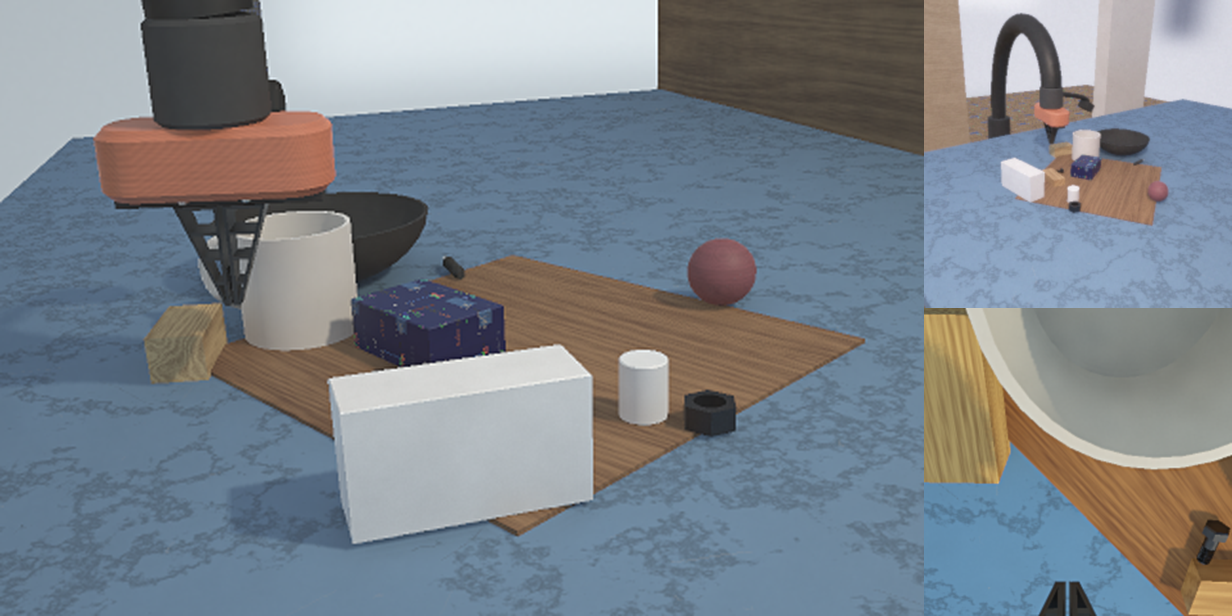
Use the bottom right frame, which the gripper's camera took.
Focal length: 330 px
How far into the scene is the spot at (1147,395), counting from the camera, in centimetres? 12 cm.
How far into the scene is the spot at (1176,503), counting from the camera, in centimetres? 18 cm.
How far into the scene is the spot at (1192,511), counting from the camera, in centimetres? 18 cm.
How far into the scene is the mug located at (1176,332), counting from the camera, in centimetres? 13 cm.
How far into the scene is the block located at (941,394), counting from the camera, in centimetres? 12 cm.
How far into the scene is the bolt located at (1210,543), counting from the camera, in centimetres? 18 cm.
